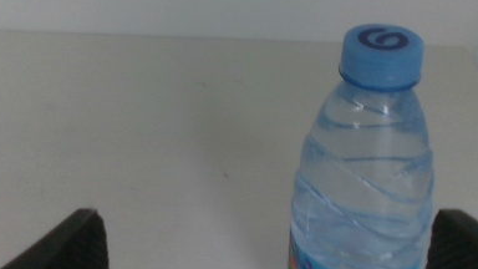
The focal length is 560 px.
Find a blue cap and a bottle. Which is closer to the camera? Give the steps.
Blue cap: at (382, 47), depth ≈ 20.5 cm
Bottle: at (362, 213), depth ≈ 23.2 cm
Depths: 20.5 < 23.2
Answer: blue cap
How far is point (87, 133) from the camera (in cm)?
43.0
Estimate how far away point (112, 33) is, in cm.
59.1
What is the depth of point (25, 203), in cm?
36.6
